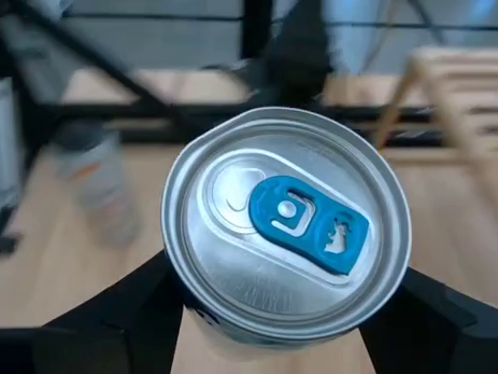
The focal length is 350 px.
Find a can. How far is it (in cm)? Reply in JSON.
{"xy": [285, 222], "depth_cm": 7.5}
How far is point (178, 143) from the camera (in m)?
0.50
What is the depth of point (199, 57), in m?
2.05
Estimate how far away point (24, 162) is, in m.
0.47
